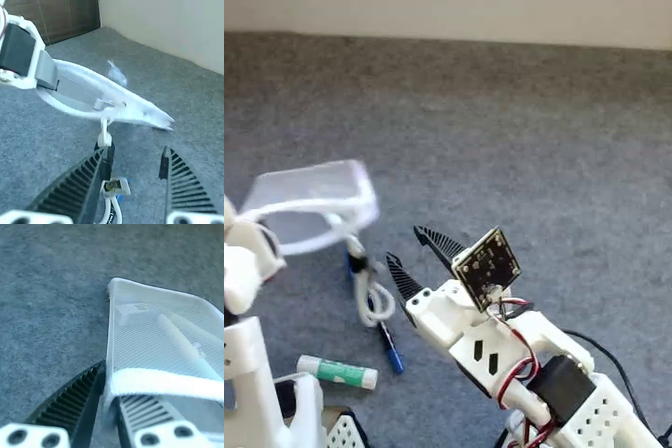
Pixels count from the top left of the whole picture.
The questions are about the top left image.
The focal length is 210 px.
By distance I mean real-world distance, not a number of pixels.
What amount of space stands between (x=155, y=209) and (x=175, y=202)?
0.632ft

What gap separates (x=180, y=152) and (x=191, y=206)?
250 millimetres

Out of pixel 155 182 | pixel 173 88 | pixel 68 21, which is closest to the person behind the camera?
pixel 155 182

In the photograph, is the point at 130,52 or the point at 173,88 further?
the point at 130,52

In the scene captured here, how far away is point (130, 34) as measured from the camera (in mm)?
663

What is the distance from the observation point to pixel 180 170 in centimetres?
9.9

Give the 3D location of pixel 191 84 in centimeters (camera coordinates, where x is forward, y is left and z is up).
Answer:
(45.9, -17.7, 6.1)

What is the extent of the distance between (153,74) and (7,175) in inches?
14.06

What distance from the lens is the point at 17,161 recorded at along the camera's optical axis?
32.3cm

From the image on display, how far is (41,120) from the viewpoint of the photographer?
39.0 centimetres

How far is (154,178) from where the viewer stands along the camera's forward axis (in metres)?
0.286

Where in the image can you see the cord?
[111,189]

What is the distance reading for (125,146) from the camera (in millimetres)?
333

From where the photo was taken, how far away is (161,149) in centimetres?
32.3

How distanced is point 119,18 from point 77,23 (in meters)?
0.154

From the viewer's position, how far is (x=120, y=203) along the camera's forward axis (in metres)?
0.264

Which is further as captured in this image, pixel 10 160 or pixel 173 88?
pixel 173 88

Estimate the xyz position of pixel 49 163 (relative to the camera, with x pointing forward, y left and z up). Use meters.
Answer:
(0.318, 0.091, -0.075)
